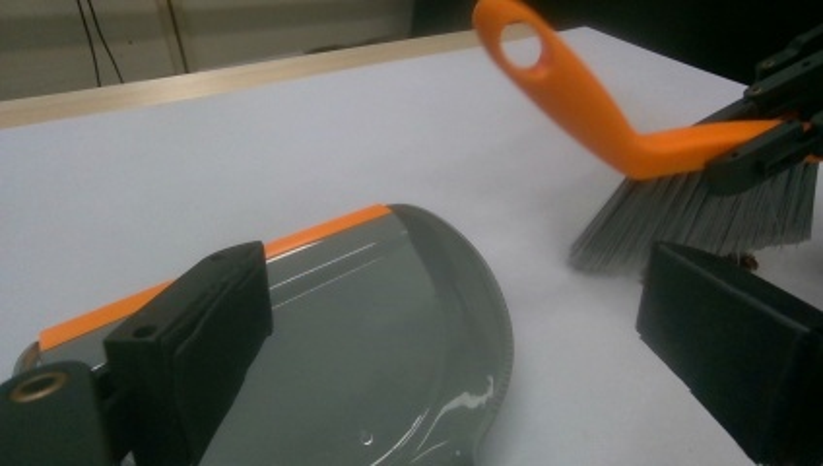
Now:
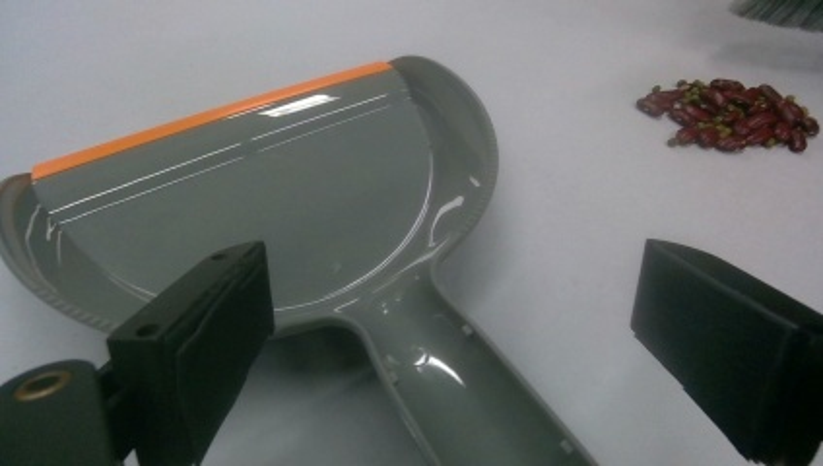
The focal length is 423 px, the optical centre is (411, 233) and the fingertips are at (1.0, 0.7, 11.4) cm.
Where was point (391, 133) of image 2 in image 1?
[399, 279]
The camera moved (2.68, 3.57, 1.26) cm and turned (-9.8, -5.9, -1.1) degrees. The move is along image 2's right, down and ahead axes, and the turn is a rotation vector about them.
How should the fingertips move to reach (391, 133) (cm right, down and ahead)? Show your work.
In image 1: (399, 279)
Lens distortion: small
Without the rotation = (399, 279) rotated by (9.8, 5.9, 1.1) degrees = (443, 207)
Shift in y = 207 - 133 = 74 px
Pixels from centre = 207 - 233 = -26 px
Depth = (focal length × move down - pixels from centre × move ahead) / shift = (423 × 3.57 - (-26) × 1.26) / 74 = (1510.11 - (-32.76)) / 74 = 1542.87 / 74 = 20.8 cm
Right of the camera = (x - centre x) × depth / focal length = (391 - 411) × 20.8 / 423 = -1.0 cm
Down from the camera = (y - centre y) × depth / focal length = (133 - 233) × 20.8 / 423 = -4.9 cm
Offset = (right, down, depth) - fingertips = (-1.0, -4.9, 20.8) - (1.0, 0.7, 11.4) = (-2.0, -5.6, 9.4) cm
Would the fingertips close on that exact spot? no
